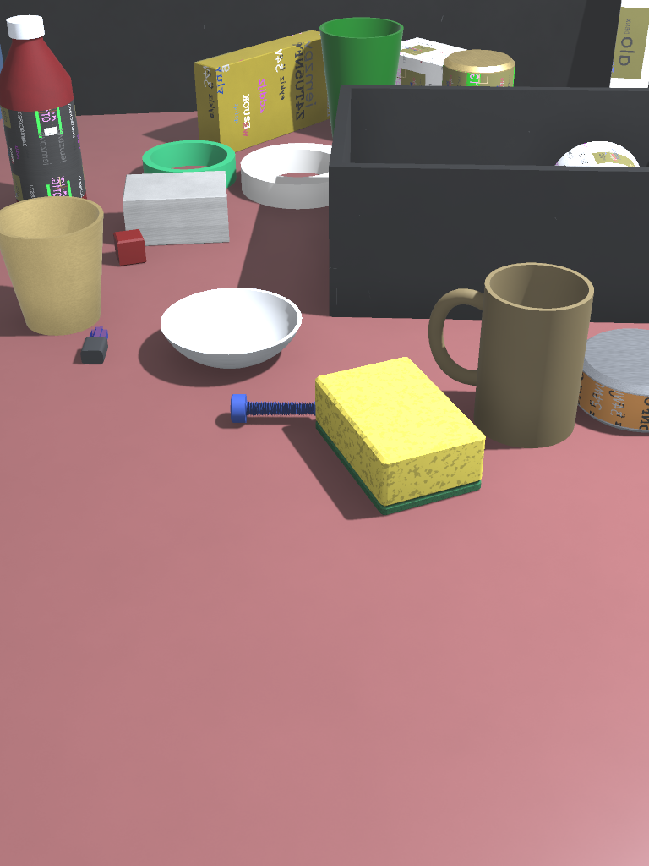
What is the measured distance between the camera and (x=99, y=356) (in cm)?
78.3

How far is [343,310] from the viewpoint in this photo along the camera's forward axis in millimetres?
841

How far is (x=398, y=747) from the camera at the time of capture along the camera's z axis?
0.498m

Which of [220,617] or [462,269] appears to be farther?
[462,269]

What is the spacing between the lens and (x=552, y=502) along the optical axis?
0.648 metres

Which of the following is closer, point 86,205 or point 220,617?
point 220,617

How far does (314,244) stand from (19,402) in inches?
12.81

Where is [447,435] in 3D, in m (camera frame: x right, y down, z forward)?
(0.072, 0.001, 0.638)

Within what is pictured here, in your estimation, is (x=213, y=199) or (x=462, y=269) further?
(x=213, y=199)

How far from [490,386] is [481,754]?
0.262 meters

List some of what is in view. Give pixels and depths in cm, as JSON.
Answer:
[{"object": "box", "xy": [177, 207], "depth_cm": 93.9}, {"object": "cup", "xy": [56, 263], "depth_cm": 78.1}]

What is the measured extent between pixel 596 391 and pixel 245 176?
469 millimetres

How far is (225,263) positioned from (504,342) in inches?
13.36

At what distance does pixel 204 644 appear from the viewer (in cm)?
55.3

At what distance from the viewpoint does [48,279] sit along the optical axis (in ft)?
2.588

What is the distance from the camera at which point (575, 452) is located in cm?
69.1

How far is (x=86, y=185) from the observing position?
42.38 inches

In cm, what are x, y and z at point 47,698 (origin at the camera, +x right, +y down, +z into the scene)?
(-13.3, 12.7, 52.3)
